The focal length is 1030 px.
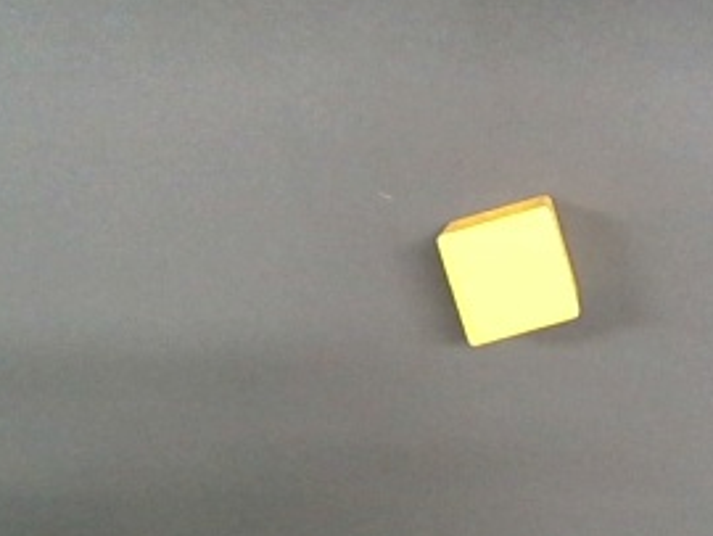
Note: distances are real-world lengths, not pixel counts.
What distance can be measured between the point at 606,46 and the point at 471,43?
6.0cm

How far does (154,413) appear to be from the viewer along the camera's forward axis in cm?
51.9

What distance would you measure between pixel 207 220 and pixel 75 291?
7.5cm

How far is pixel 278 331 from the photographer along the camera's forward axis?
1.642ft

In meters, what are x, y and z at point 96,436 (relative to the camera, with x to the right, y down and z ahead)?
(-0.126, 0.084, 0.527)

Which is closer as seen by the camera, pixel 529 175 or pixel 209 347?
pixel 529 175

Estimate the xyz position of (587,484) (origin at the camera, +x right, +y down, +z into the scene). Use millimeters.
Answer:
(113, 106, 485)

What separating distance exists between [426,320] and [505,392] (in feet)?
0.168

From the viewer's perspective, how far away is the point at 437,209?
477mm

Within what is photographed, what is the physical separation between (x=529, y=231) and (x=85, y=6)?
0.747ft

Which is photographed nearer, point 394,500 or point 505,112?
point 505,112

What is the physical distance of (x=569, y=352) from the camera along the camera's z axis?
477mm

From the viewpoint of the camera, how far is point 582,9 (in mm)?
452

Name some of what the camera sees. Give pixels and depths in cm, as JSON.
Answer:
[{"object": "block", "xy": [508, 273], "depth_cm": 42.9}]

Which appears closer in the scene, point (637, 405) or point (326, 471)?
point (637, 405)

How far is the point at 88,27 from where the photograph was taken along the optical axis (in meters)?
0.494

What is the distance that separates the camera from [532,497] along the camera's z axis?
0.491m

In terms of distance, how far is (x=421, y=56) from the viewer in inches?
18.41
